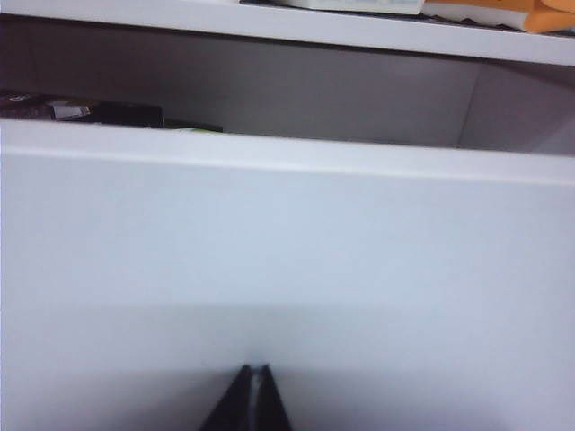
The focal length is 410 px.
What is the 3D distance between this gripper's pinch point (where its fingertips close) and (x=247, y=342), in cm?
1.0

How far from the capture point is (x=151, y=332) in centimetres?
8.8

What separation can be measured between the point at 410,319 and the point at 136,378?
0.209ft

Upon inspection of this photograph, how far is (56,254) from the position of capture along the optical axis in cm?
7.9

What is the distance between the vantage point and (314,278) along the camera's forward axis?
0.286 ft

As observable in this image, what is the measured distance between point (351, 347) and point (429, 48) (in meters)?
0.24

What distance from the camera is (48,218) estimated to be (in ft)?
0.25

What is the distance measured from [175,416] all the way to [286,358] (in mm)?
29

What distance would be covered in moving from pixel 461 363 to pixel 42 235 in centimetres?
9.9

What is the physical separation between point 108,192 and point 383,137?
55.9cm

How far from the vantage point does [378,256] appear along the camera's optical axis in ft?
0.28

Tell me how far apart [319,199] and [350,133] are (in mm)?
533

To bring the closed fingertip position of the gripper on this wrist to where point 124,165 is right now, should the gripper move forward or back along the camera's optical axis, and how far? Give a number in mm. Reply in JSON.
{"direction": "back", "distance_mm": 22}

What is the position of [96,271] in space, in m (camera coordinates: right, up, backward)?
(-0.040, -0.011, -0.082)

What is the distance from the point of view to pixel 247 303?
88 millimetres

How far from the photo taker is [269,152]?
77mm

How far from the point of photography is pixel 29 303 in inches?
3.26

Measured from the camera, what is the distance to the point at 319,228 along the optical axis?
0.08 m

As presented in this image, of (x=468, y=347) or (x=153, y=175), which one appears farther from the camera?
(x=468, y=347)

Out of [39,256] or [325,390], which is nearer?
[39,256]

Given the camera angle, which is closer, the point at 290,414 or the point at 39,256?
the point at 39,256

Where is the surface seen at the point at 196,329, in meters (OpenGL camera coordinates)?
(-0.021, -0.024, -0.089)

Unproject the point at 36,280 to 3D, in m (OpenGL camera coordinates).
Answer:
(-0.051, -0.013, -0.081)

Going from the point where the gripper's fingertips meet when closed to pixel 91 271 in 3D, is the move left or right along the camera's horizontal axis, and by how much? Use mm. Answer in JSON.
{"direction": "left", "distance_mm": 31}

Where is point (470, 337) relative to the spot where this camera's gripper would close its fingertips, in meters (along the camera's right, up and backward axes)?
(0.052, 0.009, -0.005)
